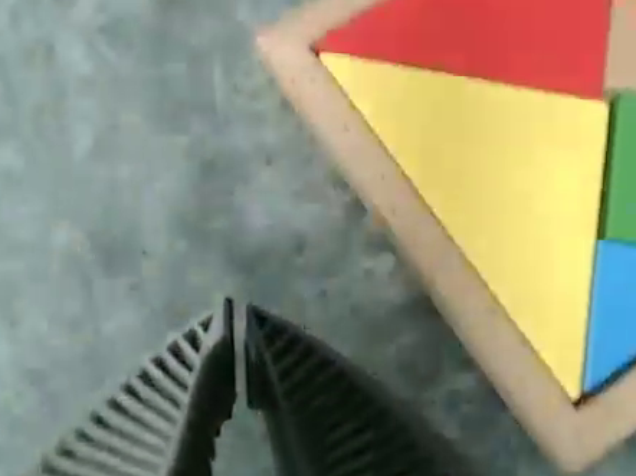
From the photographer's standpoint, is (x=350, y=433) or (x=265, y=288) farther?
(x=265, y=288)

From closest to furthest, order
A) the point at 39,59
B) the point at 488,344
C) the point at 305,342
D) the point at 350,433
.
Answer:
the point at 350,433, the point at 305,342, the point at 488,344, the point at 39,59

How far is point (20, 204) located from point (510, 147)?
0.116 m

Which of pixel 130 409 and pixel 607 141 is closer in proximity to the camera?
pixel 130 409

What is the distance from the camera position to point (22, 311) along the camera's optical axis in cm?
14.9

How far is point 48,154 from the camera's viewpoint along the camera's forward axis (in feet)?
0.517

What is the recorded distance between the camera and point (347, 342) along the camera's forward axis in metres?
0.148

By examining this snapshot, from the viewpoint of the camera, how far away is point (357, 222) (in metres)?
0.154

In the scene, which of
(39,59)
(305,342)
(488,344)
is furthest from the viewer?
(39,59)

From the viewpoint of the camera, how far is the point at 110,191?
156 mm

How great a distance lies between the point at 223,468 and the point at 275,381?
1.83 inches

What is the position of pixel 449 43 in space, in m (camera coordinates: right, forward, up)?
(0.031, 0.156, 0.046)

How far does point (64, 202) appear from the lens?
0.508 ft

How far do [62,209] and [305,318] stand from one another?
2.51 inches

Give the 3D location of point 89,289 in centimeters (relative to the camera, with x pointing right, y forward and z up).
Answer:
(-5.3, 15.0, -1.2)

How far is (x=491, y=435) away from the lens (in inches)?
5.70

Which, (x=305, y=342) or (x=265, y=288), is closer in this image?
(x=305, y=342)

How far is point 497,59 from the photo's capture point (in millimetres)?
155

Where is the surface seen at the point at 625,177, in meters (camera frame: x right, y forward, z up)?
(0.069, 0.148, 0.014)

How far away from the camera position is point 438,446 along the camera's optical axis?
0.090 m

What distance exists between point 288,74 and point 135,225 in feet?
0.167

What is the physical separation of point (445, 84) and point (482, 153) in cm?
1.9

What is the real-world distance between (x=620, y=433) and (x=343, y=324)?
0.062 meters
